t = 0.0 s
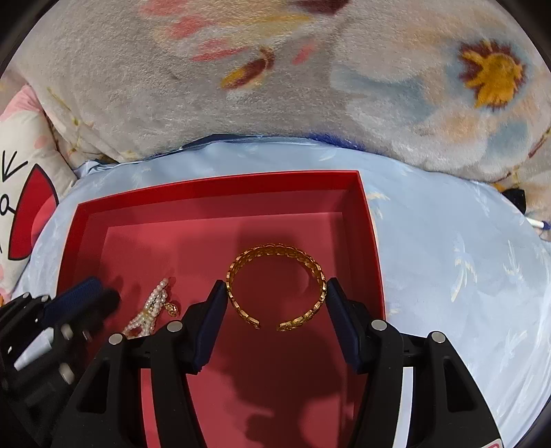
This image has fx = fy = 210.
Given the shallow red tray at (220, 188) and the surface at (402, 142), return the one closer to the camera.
the shallow red tray at (220, 188)

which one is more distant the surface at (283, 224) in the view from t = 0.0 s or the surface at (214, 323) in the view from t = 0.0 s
the surface at (283, 224) in the view from t = 0.0 s

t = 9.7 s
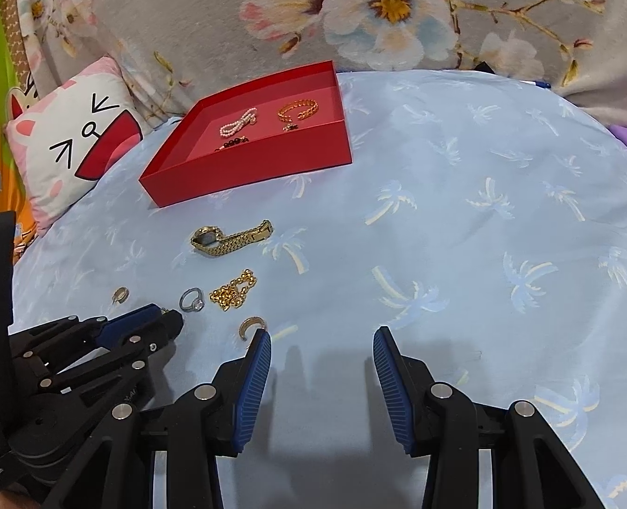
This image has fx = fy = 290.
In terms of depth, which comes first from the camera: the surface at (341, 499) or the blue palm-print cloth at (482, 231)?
the surface at (341, 499)

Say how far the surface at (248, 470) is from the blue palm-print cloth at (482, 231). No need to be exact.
8 inches

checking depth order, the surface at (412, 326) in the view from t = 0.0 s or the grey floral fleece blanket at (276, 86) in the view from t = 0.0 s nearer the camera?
the surface at (412, 326) in the view from t = 0.0 s

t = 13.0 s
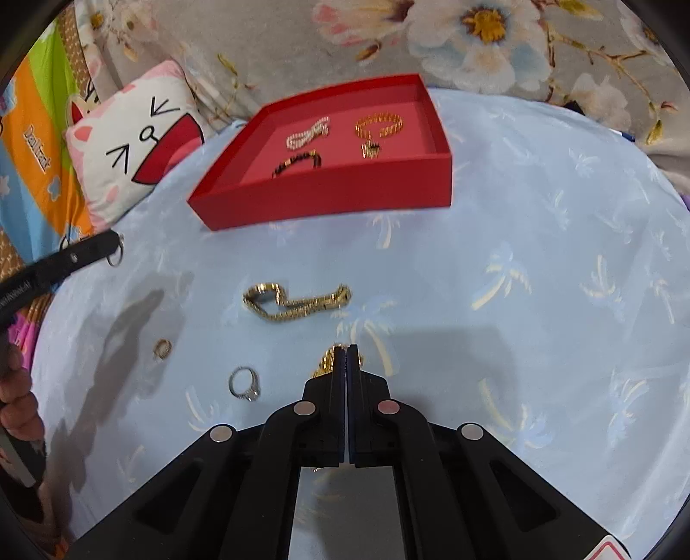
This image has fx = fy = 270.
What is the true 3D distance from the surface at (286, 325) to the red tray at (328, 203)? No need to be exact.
4 inches

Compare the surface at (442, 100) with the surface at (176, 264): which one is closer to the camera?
the surface at (176, 264)

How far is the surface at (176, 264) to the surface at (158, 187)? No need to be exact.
14 inches

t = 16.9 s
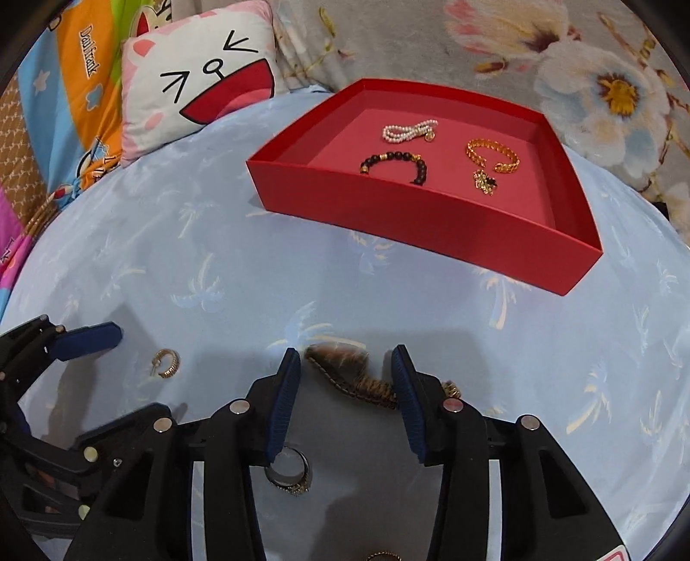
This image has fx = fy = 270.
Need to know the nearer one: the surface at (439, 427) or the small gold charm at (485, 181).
the surface at (439, 427)

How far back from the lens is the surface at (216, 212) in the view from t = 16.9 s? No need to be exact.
8 inches

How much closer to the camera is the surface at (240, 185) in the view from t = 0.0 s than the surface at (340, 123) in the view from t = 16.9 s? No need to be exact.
5 inches

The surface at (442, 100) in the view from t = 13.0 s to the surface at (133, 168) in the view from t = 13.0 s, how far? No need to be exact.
23 inches

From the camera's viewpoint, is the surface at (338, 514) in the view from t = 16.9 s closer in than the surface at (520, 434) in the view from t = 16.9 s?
nope

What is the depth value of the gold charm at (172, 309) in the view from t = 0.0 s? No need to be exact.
5 inches

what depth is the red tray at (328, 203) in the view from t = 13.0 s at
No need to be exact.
8 inches

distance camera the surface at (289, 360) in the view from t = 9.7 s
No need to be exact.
6 inches

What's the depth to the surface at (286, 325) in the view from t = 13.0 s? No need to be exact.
7 inches

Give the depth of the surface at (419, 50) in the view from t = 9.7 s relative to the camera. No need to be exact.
15 inches

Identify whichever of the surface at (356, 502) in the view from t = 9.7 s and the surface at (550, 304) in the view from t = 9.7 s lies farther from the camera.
the surface at (550, 304) in the view from t = 9.7 s

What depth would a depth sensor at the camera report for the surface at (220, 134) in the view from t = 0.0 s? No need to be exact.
8 inches

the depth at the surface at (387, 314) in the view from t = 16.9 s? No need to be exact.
6 inches

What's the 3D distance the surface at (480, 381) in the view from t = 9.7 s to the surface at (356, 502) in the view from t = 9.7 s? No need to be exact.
3 inches

